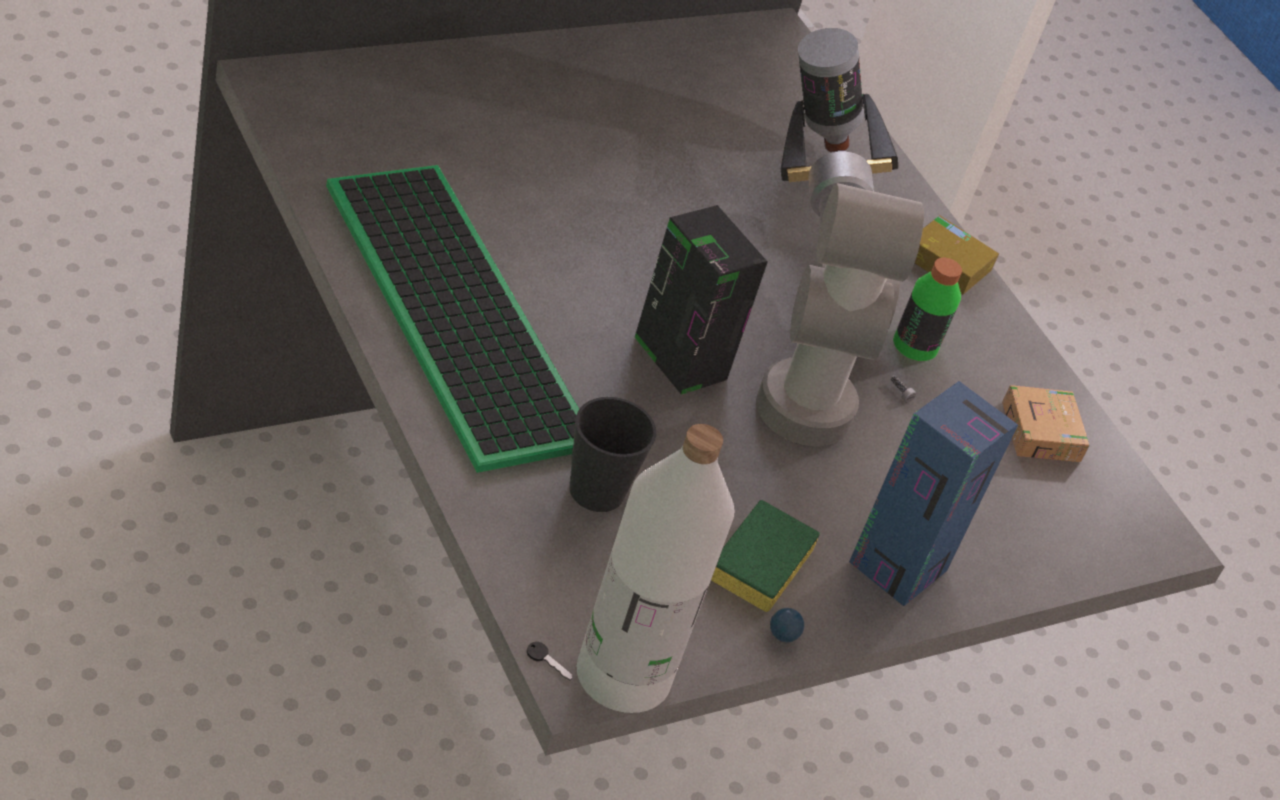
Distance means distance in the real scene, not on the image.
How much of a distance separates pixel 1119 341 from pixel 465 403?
165.5 centimetres

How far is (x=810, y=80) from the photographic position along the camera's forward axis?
2.42m

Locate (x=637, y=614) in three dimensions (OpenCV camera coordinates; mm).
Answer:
(-2, 182, 1793)

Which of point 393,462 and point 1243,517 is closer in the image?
point 393,462

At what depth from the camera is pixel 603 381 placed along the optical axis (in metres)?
2.18

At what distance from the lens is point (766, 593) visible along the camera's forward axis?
198.6cm

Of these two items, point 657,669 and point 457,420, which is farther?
point 457,420

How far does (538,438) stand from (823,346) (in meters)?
0.30

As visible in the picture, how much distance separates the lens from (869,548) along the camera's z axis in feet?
6.70

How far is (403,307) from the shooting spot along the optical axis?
2171mm

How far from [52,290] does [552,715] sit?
1429mm

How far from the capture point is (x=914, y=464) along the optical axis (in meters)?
1.96

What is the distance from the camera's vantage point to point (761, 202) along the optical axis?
8.027ft

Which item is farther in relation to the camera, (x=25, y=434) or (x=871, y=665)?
(x=25, y=434)

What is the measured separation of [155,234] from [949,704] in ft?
4.38

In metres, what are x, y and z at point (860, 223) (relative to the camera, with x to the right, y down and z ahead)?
(0.209, -0.168, 2.011)

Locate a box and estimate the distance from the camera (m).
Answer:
(956, 248), 2.419 m

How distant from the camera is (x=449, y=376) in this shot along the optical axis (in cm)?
211.0
